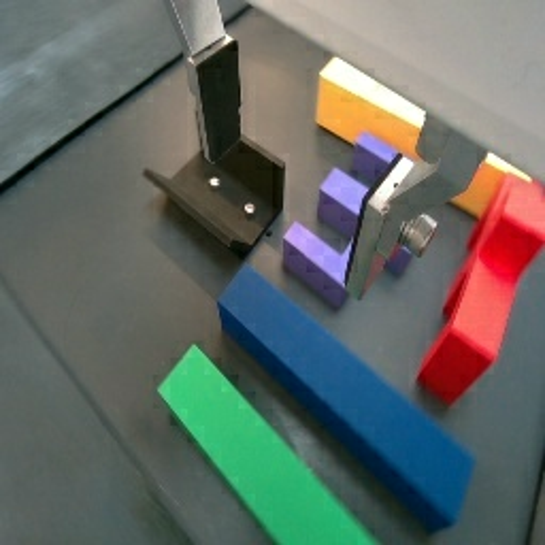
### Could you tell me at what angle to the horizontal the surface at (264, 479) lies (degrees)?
2°.

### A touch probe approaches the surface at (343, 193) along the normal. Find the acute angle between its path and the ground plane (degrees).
89°.

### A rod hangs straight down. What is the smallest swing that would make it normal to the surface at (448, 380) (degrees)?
90°.

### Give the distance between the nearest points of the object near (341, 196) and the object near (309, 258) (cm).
3.9 cm.

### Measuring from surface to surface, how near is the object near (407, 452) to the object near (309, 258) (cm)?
4.0 cm.

